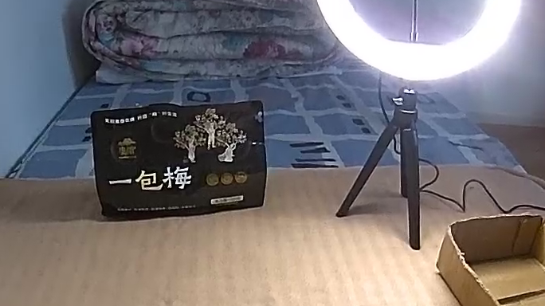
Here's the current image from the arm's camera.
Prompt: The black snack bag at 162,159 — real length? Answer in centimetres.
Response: approximately 23.4 centimetres

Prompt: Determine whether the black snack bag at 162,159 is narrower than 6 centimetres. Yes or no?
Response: no

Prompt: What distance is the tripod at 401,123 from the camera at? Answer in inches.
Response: approximately 23.2 inches

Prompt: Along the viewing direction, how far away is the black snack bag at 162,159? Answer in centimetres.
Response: approximately 66.0 centimetres

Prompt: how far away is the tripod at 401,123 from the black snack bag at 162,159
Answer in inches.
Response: approximately 12.6 inches

